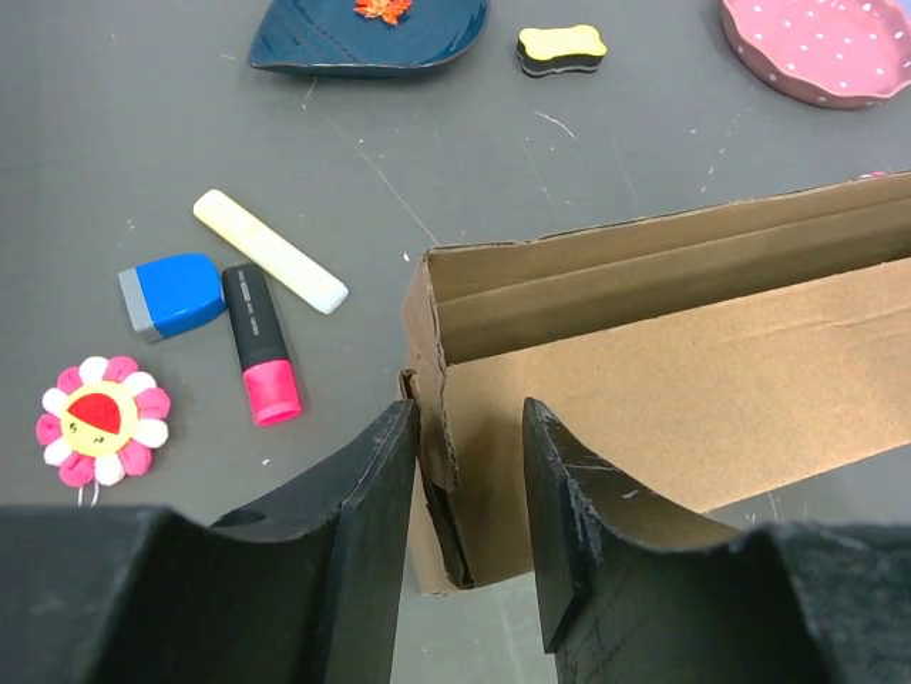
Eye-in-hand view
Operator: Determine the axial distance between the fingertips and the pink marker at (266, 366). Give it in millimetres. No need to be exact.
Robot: 114 mm
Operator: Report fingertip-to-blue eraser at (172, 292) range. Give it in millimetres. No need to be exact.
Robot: 253 mm
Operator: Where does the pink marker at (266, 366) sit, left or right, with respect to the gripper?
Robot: left
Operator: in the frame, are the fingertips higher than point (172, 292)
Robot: no
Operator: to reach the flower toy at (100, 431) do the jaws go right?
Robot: no
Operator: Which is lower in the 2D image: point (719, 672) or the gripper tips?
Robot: point (719, 672)
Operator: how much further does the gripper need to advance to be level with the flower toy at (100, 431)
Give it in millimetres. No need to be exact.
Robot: 70 mm
